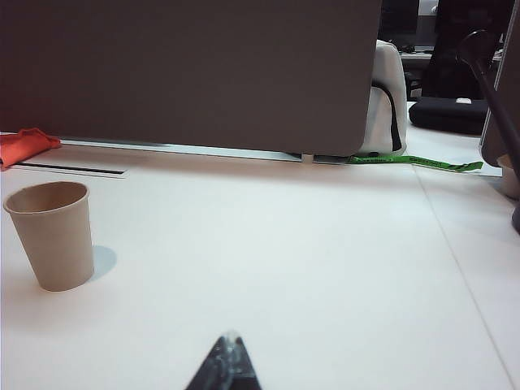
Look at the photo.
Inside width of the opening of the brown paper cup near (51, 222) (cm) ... 6.9
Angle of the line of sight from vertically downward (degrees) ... 66
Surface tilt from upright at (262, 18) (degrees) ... 4
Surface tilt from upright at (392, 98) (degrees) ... 9
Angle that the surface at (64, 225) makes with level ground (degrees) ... 81
